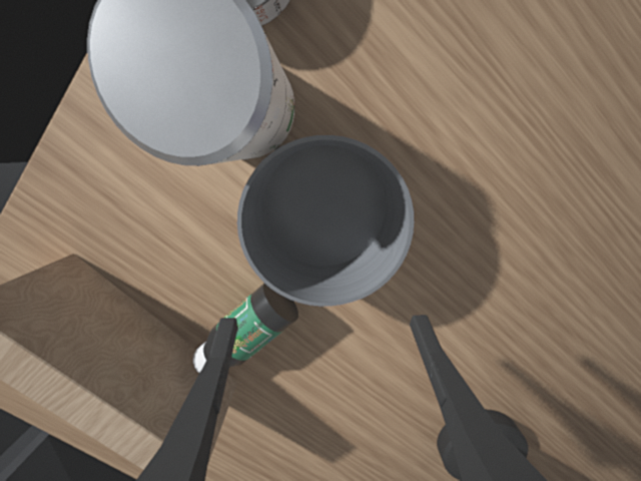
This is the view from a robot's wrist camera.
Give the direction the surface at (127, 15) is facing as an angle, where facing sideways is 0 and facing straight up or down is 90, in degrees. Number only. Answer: 90
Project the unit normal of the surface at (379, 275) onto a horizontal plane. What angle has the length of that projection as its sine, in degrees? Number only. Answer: 89
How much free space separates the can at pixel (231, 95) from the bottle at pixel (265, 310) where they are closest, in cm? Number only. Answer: 10
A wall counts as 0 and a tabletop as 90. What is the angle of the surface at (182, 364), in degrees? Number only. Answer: 0
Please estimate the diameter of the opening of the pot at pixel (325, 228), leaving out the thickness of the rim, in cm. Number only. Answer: 10
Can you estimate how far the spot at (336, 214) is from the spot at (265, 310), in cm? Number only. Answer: 9
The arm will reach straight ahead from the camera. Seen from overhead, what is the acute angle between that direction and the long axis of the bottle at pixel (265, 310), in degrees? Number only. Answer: 47
